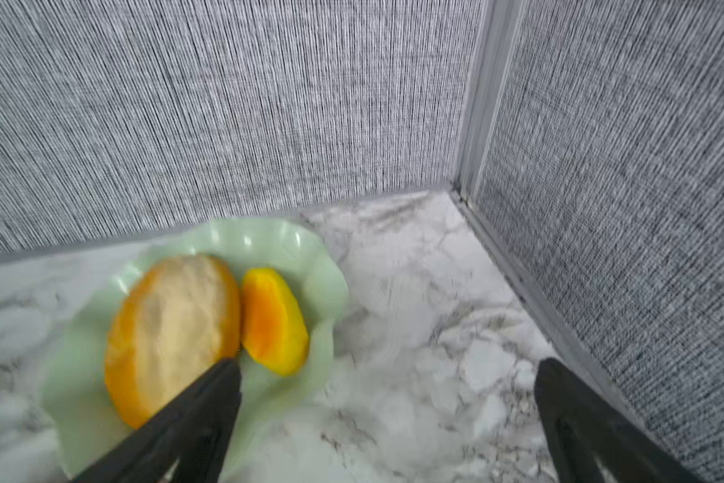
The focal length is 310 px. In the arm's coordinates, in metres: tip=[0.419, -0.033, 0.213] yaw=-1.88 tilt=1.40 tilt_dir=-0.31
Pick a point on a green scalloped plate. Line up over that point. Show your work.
Green scalloped plate: at (266, 237)
Where the gripper would land: below the image
Error right in the image: about -0.136 m
Error up in the image: about 0.205 m
Image right, in the arm's axes = (cos(yaw), sin(yaw)) = (cos(-1.88), sin(-1.88)) = (-0.304, -0.953)
Image up, in the arm's axes = (-sin(yaw), cos(yaw)) = (0.953, -0.304)
Move = error right * image right + error up * image up = -0.136 * (-0.304, -0.953) + 0.205 * (0.953, -0.304) = (0.237, 0.067) m
Goal = tip + move = (0.419, -0.033) + (0.237, 0.067) = (0.656, 0.034) m
Length of the move = sqrt(0.237^2 + 0.067^2) = 0.246 m
Lined up to begin with (within 0.02 m)? 0.246 >= 0.02, so no
